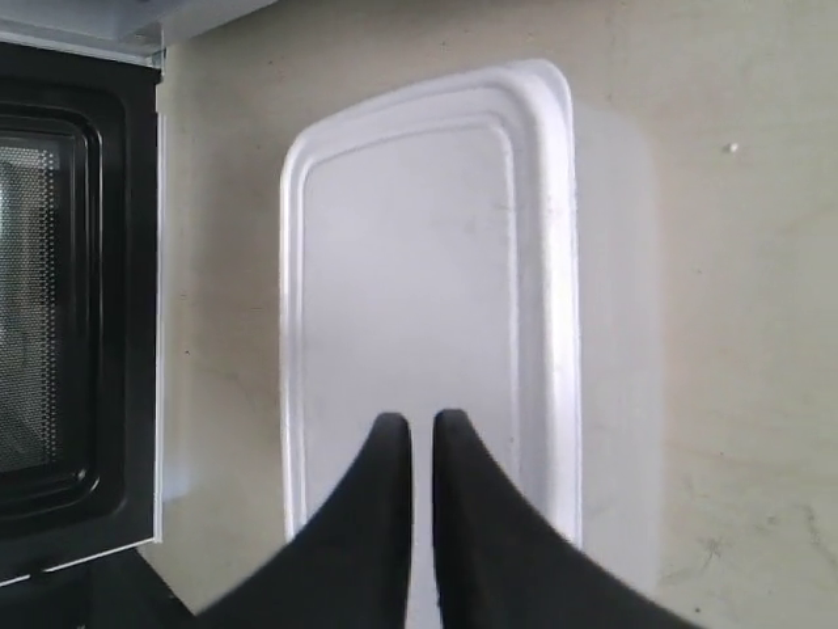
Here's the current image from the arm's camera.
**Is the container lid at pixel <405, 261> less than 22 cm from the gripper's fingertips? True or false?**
true

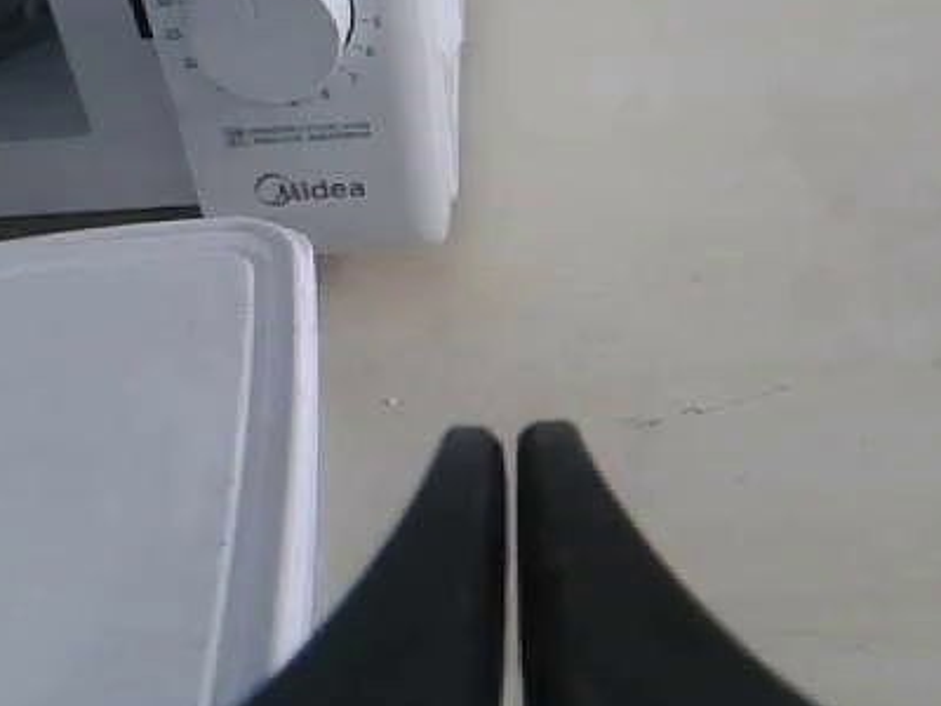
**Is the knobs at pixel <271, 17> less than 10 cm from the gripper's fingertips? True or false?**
false

